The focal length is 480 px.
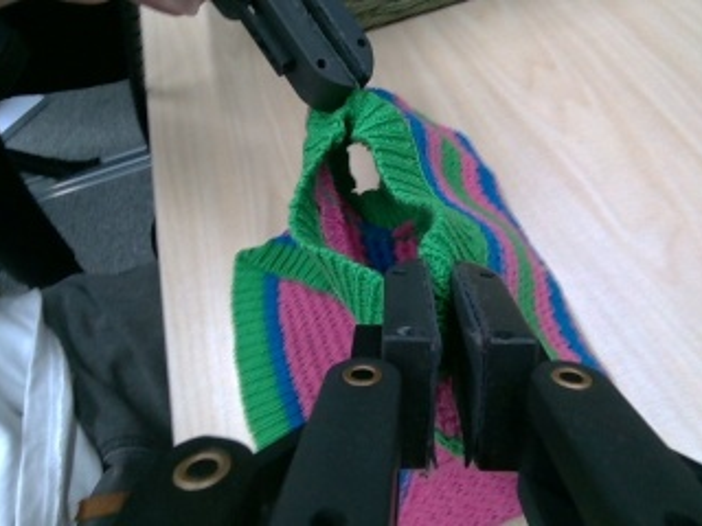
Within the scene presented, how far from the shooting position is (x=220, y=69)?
0.35 m

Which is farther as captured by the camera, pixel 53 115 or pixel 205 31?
pixel 53 115

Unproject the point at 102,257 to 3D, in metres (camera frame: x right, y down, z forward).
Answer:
(-0.603, -0.013, 1.209)

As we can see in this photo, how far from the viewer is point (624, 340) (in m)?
0.19

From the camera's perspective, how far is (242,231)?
0.884 feet

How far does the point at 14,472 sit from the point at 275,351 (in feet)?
0.59

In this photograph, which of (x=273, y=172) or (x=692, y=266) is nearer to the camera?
(x=692, y=266)

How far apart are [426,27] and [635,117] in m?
0.16

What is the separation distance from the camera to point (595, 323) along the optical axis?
201 mm

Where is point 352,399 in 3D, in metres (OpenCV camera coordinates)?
(0.000, 0.018, 0.063)

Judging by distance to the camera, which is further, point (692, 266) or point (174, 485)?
point (692, 266)

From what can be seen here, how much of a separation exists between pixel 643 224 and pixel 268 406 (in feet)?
0.64

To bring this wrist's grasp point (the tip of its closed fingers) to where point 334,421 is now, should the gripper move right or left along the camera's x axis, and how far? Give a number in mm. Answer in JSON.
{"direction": "left", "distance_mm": 20}

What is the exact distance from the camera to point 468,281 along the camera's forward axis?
8.9 centimetres

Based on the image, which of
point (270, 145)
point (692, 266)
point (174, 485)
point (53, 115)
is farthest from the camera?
point (53, 115)

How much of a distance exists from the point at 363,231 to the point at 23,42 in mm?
359

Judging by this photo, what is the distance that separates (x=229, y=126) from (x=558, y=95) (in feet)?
0.68

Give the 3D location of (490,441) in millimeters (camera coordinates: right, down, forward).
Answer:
(22, 28, 73)

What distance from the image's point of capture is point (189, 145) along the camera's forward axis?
1.040ft

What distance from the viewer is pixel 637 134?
0.815ft

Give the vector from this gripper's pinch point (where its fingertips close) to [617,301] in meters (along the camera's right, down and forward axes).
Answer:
(0.101, 0.011, 0.092)

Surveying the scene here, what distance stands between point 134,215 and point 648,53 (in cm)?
122.3

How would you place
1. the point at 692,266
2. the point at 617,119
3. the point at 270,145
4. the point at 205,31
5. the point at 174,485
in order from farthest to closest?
the point at 205,31
the point at 270,145
the point at 617,119
the point at 692,266
the point at 174,485

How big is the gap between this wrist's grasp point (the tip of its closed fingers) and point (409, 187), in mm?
30

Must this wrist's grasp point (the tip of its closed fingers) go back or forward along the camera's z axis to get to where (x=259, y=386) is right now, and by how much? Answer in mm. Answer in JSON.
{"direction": "forward", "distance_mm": 106}

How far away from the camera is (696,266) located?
20.3cm

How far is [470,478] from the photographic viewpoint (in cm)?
17.5
